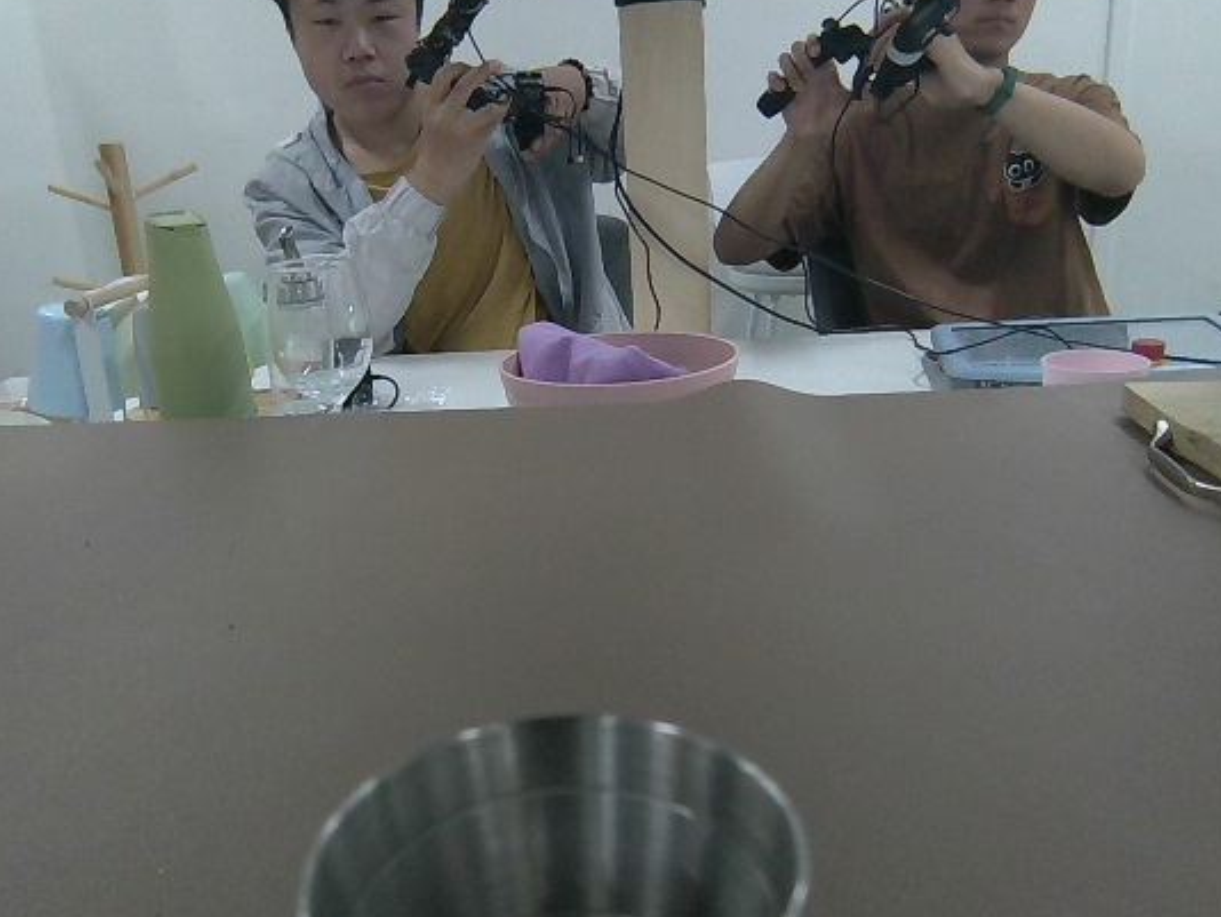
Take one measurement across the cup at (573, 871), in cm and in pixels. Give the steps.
Physical span ≈ 4.8 cm
Endpoints: (305, 871), (808, 871)
Span in the image = 808 − 305 = 503 px
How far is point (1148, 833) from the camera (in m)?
0.269
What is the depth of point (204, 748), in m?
0.336
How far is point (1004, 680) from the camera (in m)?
0.344
